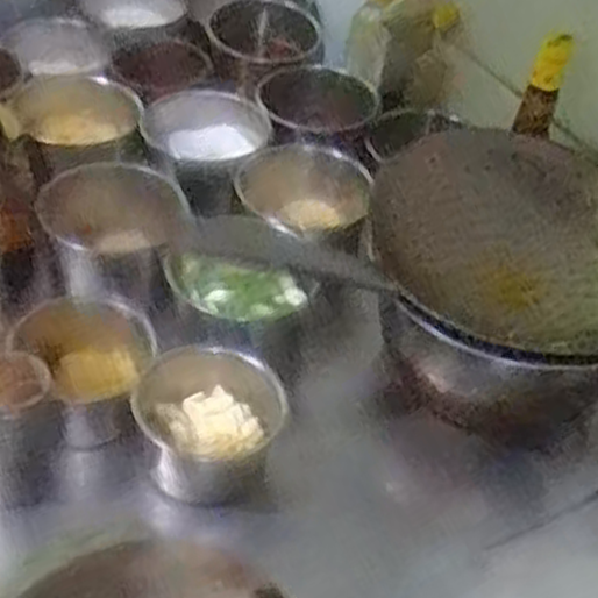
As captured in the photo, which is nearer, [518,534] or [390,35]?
[518,534]

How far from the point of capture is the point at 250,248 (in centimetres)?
96.2

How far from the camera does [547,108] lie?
0.999 metres

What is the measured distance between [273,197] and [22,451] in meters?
0.444

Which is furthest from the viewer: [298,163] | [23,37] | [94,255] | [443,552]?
[23,37]

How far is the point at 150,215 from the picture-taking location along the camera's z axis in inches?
42.10

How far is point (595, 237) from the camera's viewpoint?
0.941m

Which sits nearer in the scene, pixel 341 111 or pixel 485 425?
pixel 485 425

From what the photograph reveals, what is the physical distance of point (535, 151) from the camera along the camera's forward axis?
1.004 metres

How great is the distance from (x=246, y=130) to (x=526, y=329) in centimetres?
46.8

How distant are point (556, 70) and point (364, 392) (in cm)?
39.2

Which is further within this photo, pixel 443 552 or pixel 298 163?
pixel 298 163

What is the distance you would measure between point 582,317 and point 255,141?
47.5cm

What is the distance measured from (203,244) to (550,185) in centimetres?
37.0

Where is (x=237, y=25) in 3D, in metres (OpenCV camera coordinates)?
(-0.087, -0.389, 1.310)

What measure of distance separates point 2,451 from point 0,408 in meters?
0.106

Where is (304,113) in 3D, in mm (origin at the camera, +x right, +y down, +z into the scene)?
(6, -233, 1162)

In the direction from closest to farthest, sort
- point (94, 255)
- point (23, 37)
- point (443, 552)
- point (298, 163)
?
point (443, 552) → point (94, 255) → point (298, 163) → point (23, 37)

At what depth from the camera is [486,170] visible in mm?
994

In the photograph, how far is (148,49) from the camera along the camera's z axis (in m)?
1.236

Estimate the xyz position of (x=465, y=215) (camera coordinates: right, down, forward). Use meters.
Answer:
(0.173, -0.086, 0.966)

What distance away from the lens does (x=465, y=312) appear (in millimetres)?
887

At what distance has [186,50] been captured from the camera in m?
1.246
